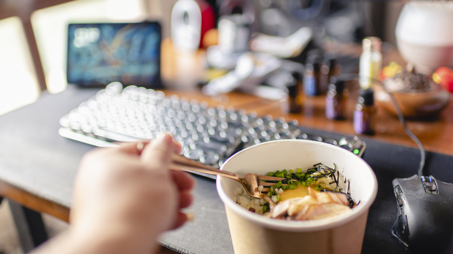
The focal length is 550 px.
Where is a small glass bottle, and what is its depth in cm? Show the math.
Pixel: (370, 62)
Opposite edges: (366, 89), (373, 36)
Size in the image = √((373 − 366)² + (89 − 36)²) = 53 px
Real size ≈ 9.2 cm
Distance = focal length × real size / size in the image = 550 × 9.2 / 53 = 95.5 cm
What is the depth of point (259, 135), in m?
0.730
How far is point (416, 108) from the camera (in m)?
0.804
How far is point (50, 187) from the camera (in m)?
0.701
